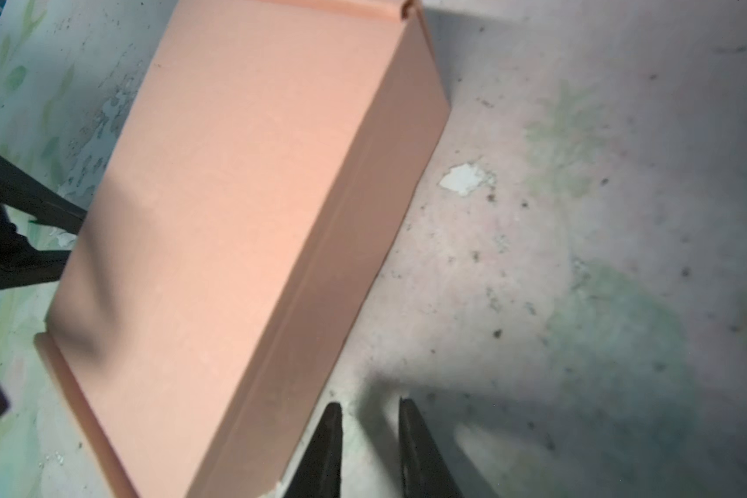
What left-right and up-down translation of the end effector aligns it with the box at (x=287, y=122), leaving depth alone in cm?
Left 2.1cm, then up 7.9cm

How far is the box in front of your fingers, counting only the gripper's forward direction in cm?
3.0cm

